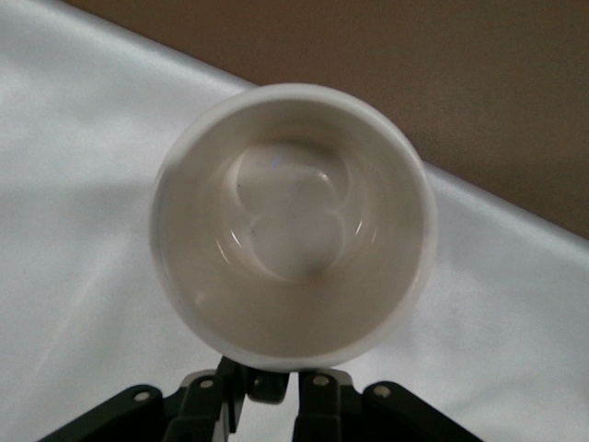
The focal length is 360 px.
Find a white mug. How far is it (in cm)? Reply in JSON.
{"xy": [293, 232], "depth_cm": 18.4}
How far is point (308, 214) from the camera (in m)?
0.182
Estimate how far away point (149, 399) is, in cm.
10.8
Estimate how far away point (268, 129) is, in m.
0.167
